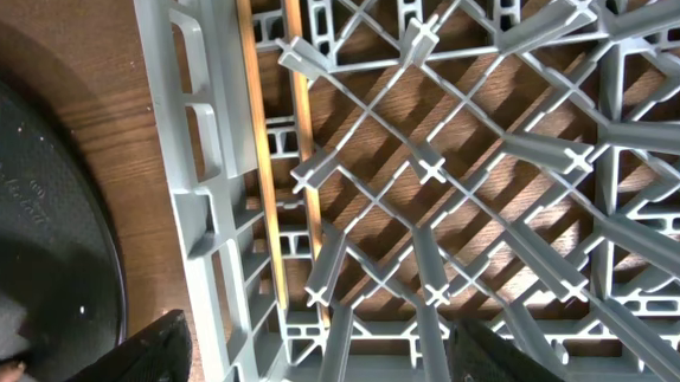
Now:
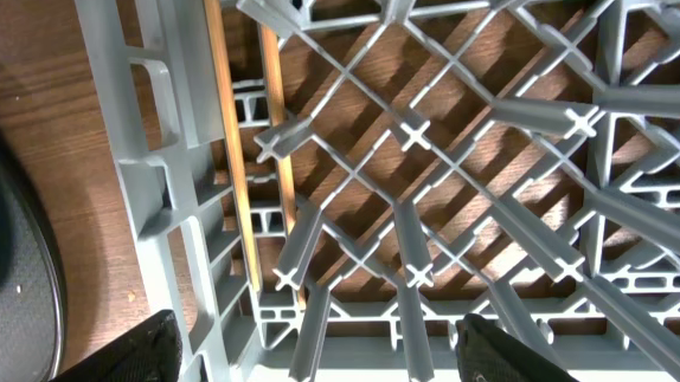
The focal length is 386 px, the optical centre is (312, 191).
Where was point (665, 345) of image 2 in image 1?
[674, 366]
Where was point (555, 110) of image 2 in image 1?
[556, 148]
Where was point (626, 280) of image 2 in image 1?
[637, 303]
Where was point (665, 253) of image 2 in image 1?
[673, 278]
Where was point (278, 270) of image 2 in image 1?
[310, 288]
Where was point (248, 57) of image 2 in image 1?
[279, 95]
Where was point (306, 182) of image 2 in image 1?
[330, 208]
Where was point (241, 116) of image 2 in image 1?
[272, 148]
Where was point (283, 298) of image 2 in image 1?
[308, 316]
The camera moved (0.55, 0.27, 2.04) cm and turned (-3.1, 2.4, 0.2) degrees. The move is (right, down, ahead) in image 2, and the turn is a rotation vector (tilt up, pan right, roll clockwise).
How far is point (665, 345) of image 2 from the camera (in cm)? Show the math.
Same point in image 1: (674, 366)
Lens distortion: small
Without the rotation = (674, 366) rotated by (3.1, -2.4, -0.2) degrees = (638, 334)
Shift in x = 638 − 665 = -27 px
Pixels from centre = 638 − 312 = 326 px
Depth = (focal length × move right − pixels from centre × move ahead) / shift = (386 × 0.55 − 326 × 2.04) / (-27) = (212.3 − 665.04) / (-27) = -452.74 / (-27) = 16.8 cm
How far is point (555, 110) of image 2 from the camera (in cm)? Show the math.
Same point in image 1: (556, 148)
Lens distortion: small
Without the rotation = (556, 148) rotated by (3.1, -2.4, -0.2) degrees = (535, 127)
Shift in x = 535 − 555 = -20 px
Pixels from centre = 535 − 312 = 223 px
Depth = (focal length × move right − pixels from centre × move ahead) / shift = (386 × 0.55 − 223 × 2.04) / (-20) = (212.3 − 454.92) / (-20) = -242.62 / (-20) = 12.1 cm
